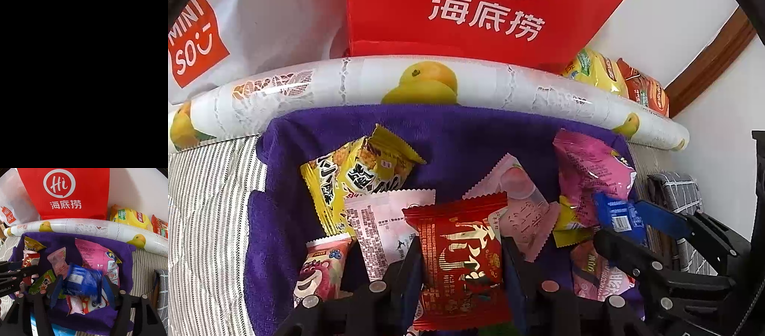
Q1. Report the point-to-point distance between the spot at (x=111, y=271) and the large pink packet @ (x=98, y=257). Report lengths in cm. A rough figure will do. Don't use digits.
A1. Four centimetres.

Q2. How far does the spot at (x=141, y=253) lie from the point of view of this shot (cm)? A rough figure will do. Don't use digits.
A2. Twenty centimetres.

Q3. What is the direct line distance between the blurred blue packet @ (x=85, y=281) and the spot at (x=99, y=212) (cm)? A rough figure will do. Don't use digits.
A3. Seventeen centimetres.

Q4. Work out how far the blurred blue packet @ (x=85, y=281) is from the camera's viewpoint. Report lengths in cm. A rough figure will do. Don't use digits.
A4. Ten centimetres.

